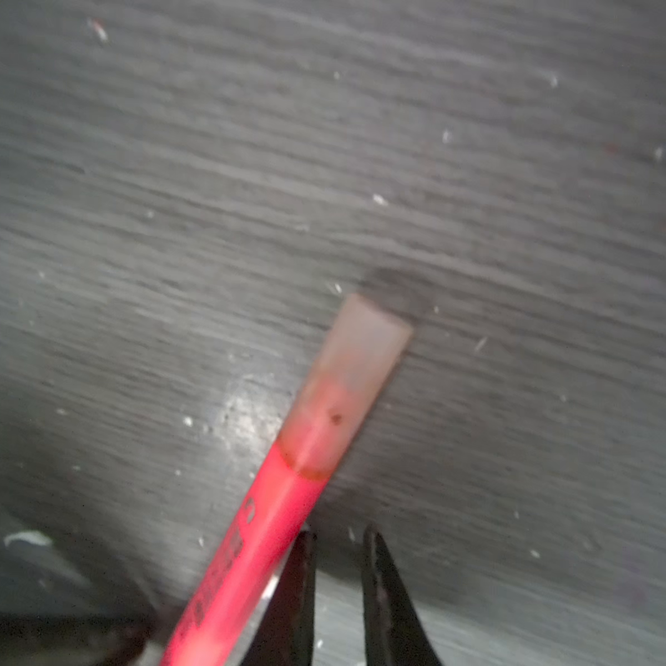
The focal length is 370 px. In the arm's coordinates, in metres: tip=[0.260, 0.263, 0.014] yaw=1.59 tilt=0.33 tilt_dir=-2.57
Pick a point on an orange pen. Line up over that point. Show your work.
Orange pen: at (370, 336)
Going straight down, the gripper lands at: (340, 541)
Gap right in the picture ~ 0.007 m
Gap up in the picture ~ 0.052 m
Picture right, in the arm's axes = (cos(yaw), sin(yaw)) = (cos(1.59), sin(1.59)) = (-0.019, 1.000)
Picture up, in the arm's axes = (-sin(yaw), cos(yaw)) = (-1.000, -0.019)
Move = gap right * picture right + gap up * picture up = 0.007 * (-0.019, 1.000) + 0.052 * (-1.000, -0.019) = (-0.052, 0.006) m
New position = tip + move = (0.260, 0.263) + (-0.052, 0.006) = (0.208, 0.269) m
Length of the move = sqrt((-0.052)**2 + 0.006**2) = 0.052 m
Lined up to begin with (within 0.02 m)? 0.052 >= 0.02, so no
